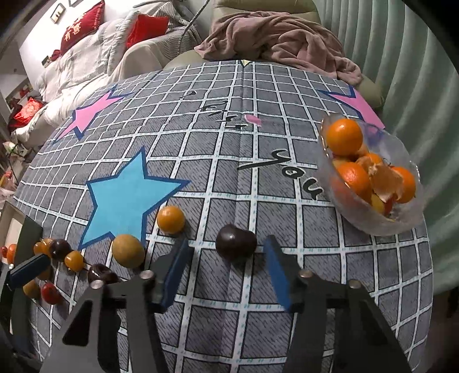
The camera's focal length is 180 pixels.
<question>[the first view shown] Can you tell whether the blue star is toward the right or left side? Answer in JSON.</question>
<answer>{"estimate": "left"}</answer>
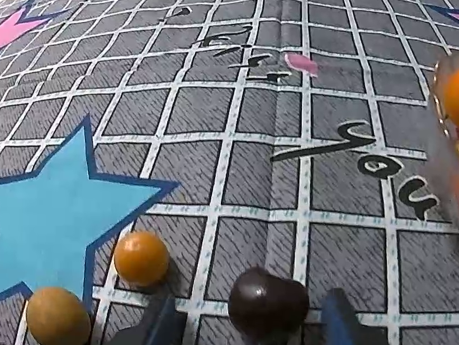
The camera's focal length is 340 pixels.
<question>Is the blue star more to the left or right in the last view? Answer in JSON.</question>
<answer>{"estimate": "left"}</answer>
